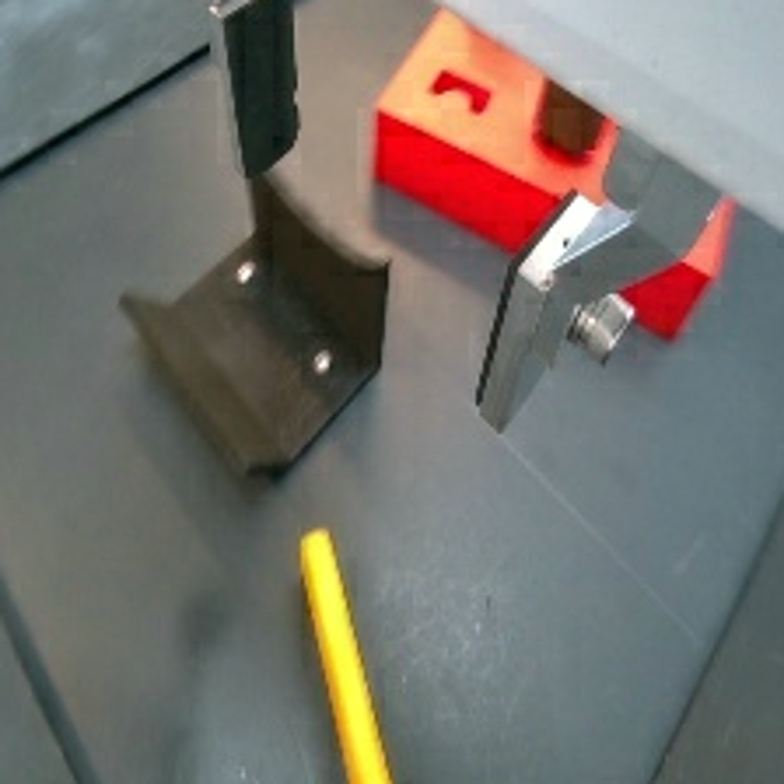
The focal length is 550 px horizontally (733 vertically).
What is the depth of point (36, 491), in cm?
30.8
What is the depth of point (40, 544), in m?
0.295
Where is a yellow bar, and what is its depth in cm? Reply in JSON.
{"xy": [348, 691], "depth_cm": 23.0}
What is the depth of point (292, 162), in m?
0.431
